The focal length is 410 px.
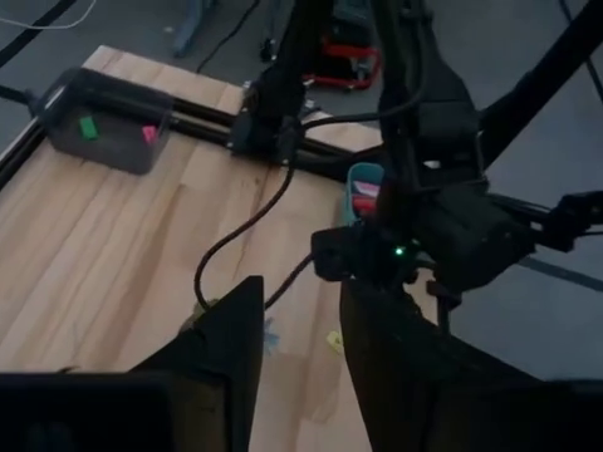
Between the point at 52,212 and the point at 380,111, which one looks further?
the point at 52,212

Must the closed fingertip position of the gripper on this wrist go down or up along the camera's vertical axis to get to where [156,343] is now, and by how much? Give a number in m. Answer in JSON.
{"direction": "down", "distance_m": 0.139}

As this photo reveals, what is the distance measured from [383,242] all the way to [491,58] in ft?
10.735

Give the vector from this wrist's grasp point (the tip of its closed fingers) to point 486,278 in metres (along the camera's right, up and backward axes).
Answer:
(0.154, -0.024, -0.246)

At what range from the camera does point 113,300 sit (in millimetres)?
551

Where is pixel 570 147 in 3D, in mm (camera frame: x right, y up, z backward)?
(1710, 500, -2708)

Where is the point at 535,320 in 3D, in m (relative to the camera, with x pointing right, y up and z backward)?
(1.014, -0.413, -1.831)

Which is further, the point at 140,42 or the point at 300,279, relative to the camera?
the point at 140,42

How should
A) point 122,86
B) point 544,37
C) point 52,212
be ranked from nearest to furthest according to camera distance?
point 52,212 < point 122,86 < point 544,37

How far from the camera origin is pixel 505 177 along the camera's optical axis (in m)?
2.347

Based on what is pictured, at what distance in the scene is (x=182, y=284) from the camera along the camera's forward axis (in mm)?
593

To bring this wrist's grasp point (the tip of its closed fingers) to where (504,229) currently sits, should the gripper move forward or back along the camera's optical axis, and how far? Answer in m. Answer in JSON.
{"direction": "forward", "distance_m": 0.223}

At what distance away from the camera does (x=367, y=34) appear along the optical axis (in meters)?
2.261

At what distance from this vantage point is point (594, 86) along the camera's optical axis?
330.5cm

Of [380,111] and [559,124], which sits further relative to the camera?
[559,124]

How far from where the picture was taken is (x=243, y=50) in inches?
97.17

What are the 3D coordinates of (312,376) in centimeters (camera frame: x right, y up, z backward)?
(1.4, -20.9, -56.8)

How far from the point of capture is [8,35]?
6.583ft

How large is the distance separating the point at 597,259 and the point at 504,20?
238.2cm

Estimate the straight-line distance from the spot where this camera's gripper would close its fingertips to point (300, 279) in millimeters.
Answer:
547

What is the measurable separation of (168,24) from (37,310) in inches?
93.56

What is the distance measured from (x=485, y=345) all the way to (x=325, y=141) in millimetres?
1268

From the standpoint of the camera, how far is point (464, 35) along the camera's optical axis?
3.241m

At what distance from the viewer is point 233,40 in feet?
8.208

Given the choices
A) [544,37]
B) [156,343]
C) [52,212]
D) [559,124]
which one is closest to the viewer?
[156,343]

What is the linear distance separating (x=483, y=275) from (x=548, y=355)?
1.705 m

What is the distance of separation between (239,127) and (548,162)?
2405mm
